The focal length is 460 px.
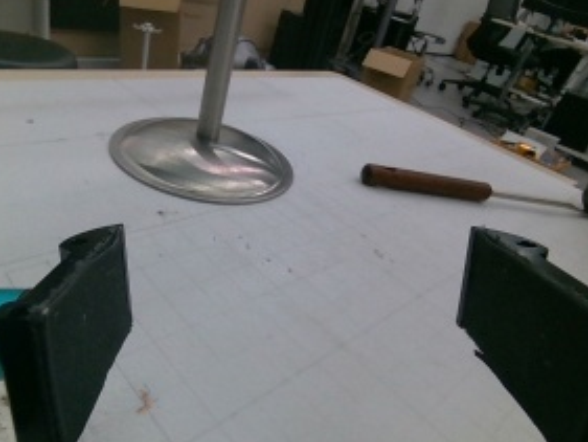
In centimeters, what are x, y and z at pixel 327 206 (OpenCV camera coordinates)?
(2.5, -1.1, 35.4)

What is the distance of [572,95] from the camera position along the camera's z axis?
305.6 cm

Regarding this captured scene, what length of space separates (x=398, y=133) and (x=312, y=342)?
399 mm

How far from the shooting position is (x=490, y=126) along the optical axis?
3359 mm

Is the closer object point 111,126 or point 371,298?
point 371,298

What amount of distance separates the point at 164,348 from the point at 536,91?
4140 millimetres

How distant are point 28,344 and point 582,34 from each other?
14.080 ft

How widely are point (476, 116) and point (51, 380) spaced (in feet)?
12.249

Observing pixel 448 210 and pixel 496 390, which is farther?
pixel 448 210

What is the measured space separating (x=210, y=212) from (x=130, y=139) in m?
0.105

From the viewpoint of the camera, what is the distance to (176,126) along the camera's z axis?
1.252 feet

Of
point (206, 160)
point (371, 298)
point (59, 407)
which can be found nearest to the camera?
point (59, 407)

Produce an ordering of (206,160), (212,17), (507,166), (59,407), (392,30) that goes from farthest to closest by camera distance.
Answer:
(392,30) > (212,17) > (507,166) > (206,160) > (59,407)

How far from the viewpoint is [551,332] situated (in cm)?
7.7

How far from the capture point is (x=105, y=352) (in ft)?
0.273

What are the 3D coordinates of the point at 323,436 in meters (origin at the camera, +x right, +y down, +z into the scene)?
(0.011, 0.087, 0.182)

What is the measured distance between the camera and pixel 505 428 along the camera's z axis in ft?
0.703

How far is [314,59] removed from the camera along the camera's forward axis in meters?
1.518

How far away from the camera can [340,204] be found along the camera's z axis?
362 millimetres

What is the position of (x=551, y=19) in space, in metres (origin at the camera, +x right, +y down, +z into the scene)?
(1.787, -1.403, 3.365)

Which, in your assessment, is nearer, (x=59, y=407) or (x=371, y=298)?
(x=59, y=407)

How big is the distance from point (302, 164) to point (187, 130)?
0.105 metres

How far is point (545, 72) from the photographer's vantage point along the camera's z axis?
3.643 metres
